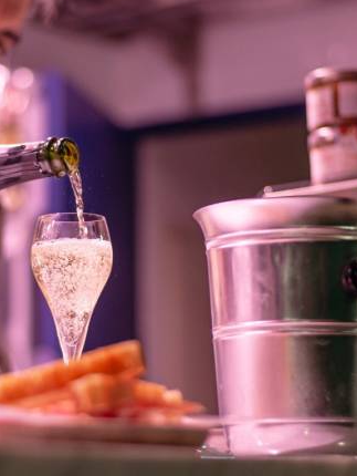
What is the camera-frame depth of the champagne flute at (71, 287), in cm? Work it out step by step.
Edges: (69, 212), (69, 361)
Actual span parallel to the image plane: about 15.5 cm
Span in pixels = 361 - 212 = 149 px
Focal length: about 1020 px
Depth = focal length * actual span / span in pixels = 1020 * 15.5 / 149 = 106.1 cm
